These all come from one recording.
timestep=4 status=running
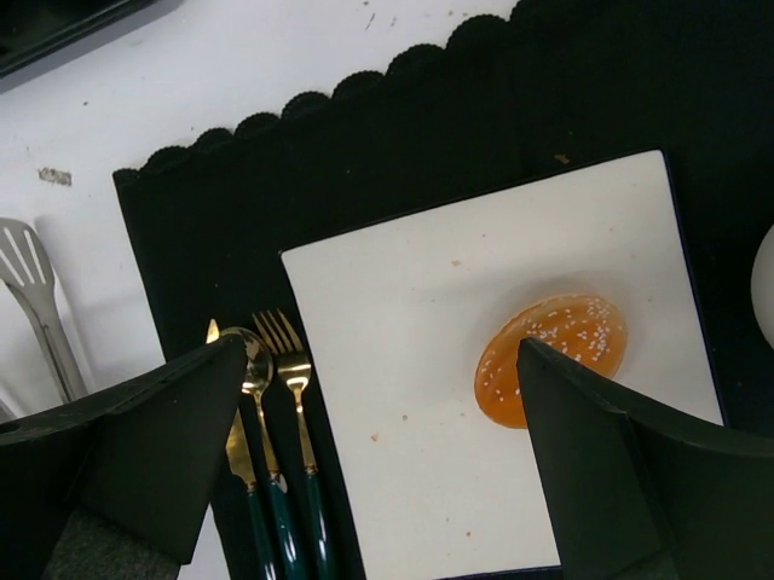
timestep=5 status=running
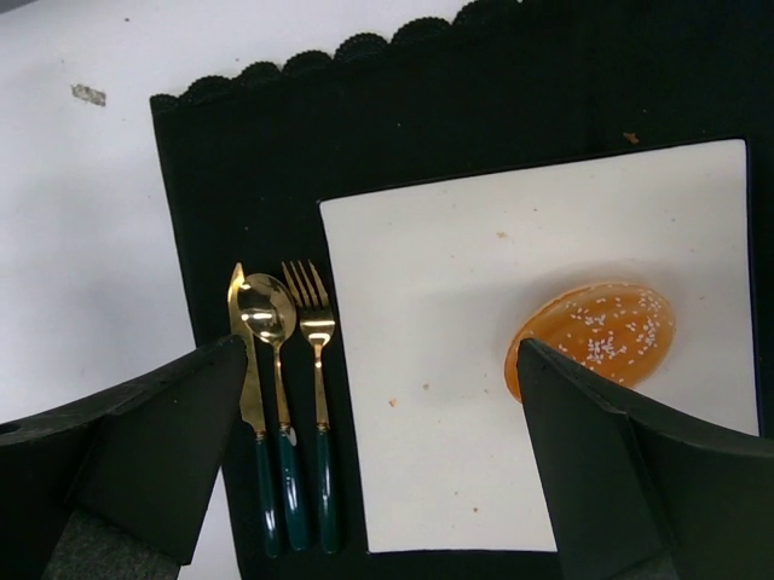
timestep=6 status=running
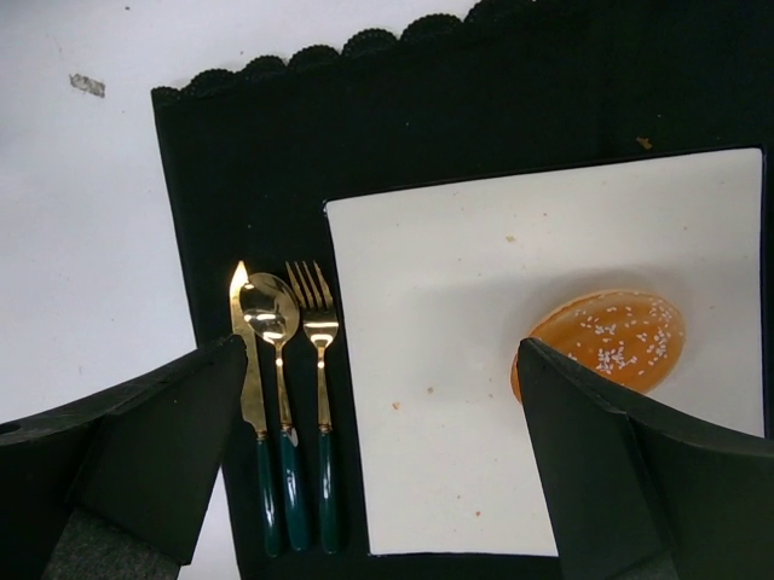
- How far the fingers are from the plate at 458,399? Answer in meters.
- 0.135 meters.
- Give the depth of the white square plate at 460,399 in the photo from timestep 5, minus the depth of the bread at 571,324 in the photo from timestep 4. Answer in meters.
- 0.048 meters.
